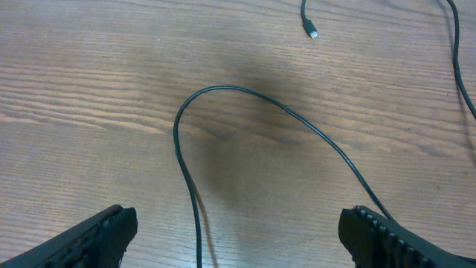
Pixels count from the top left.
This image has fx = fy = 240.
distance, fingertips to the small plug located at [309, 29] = 31.3 centimetres
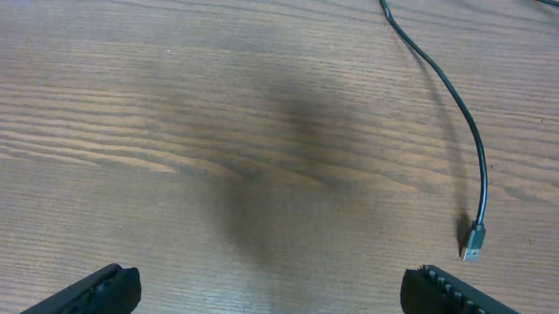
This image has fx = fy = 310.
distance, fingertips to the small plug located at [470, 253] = 23.9 centimetres
